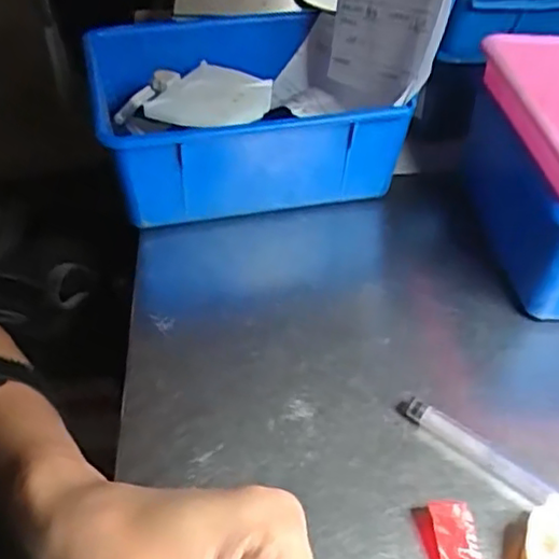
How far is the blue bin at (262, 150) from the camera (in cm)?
42.8
